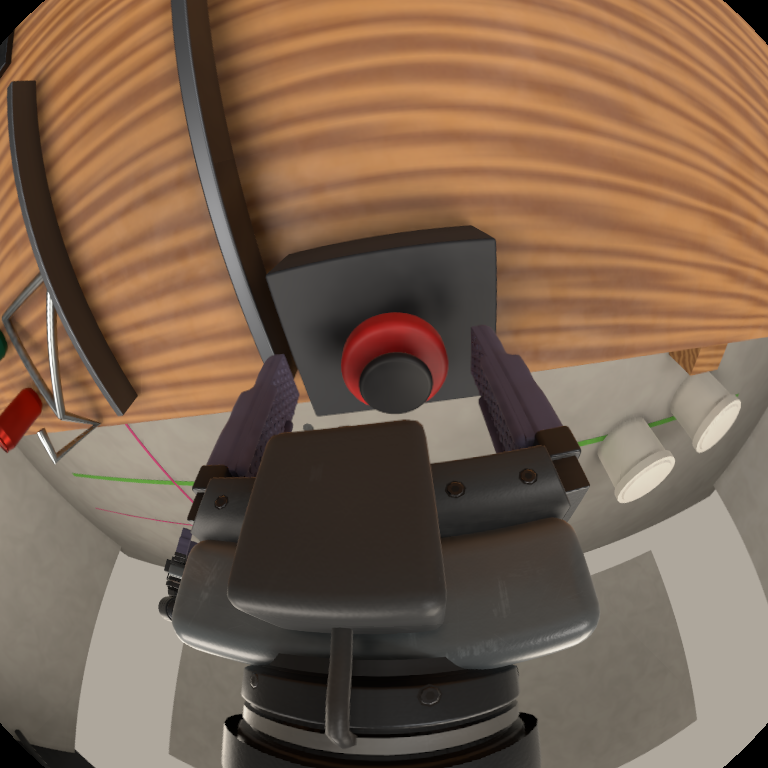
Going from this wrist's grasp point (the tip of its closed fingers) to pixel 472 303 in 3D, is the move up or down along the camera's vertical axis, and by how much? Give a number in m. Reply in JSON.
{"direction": "up", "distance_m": 0.035}

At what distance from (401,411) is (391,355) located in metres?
0.03

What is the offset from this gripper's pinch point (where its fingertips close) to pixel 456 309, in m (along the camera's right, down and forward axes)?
(0.045, -0.032, 0.015)

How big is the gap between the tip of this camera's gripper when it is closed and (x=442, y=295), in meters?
0.05

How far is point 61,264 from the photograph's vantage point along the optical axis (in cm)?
16.1

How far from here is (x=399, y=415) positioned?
1.38m

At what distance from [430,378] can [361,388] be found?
33mm

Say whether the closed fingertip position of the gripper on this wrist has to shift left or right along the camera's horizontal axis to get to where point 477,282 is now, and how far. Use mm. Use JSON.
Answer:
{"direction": "right", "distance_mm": 55}

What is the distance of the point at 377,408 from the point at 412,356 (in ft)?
0.11

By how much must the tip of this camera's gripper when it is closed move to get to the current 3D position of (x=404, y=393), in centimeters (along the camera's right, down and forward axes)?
(1.2, 1.6, -1.0)

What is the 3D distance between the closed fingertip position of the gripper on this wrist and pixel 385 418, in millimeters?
1246

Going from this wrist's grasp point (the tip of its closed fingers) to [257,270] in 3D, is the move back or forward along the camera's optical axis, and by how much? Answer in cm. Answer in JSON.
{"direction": "forward", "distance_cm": 3.1}

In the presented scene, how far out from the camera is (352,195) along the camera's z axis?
174 millimetres

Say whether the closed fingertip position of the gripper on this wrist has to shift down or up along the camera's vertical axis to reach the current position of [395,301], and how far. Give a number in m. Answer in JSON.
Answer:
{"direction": "up", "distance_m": 0.035}

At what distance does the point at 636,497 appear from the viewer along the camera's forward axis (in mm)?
1379

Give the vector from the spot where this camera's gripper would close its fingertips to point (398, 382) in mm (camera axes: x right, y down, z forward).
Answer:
(9, 11, -14)

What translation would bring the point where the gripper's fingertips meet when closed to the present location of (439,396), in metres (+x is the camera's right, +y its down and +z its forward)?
(0.041, 0.020, 0.054)

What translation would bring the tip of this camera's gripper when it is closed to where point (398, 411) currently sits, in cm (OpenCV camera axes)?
(1.0, 2.5, -0.3)

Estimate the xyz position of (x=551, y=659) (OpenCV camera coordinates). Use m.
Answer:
(2.698, 4.437, 3.021)

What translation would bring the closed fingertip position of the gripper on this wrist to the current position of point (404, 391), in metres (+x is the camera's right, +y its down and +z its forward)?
(0.012, 0.015, -0.010)
